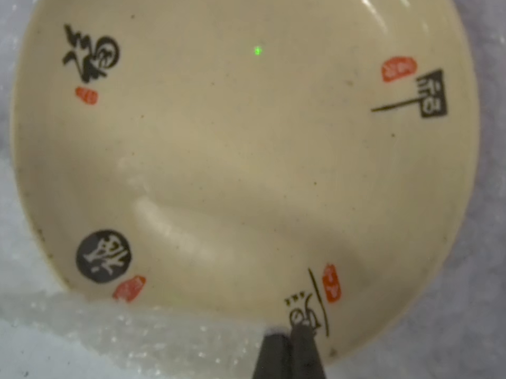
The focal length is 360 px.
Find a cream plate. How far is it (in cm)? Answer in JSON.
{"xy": [246, 92], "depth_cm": 12.2}
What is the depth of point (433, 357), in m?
0.123
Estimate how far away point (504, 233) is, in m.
0.117
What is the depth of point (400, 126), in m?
0.115
